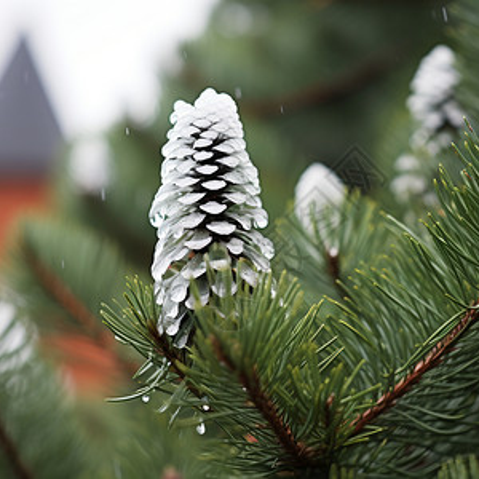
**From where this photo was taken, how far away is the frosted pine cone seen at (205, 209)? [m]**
0.460

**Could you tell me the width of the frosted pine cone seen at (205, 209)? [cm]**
4.6

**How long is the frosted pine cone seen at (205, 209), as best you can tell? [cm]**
10.5

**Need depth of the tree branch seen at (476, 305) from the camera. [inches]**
18.4

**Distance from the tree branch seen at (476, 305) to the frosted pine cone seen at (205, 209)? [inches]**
4.7

